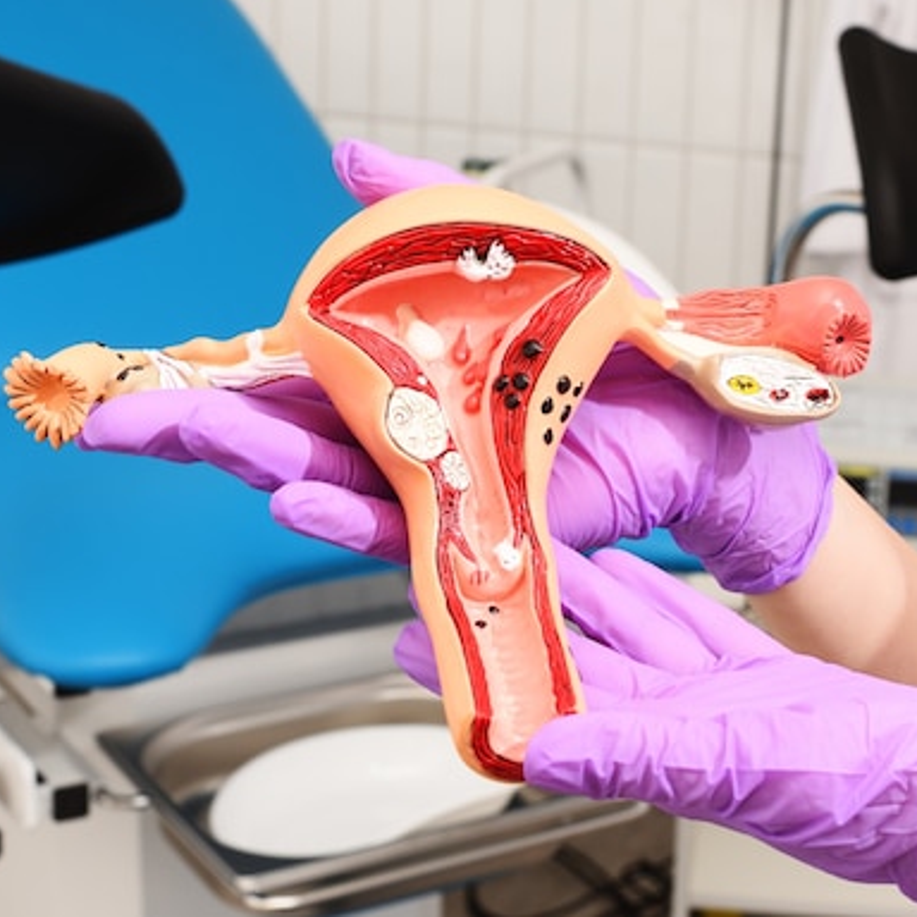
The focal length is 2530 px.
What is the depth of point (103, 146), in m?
0.817
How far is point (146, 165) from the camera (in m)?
0.836
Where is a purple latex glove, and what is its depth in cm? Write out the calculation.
Pixel: (588, 485)
Edge pixels: (101, 407), (825, 493)
Apparent size = sqrt((825 - 101)^2 + (493 - 407)^2) = 729 px
Physical size ≈ 18.5 cm
Depth = focal length * physical size / apparent size = 2530 * 18.5 / 729 = 64.2 cm
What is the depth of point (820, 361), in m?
0.640
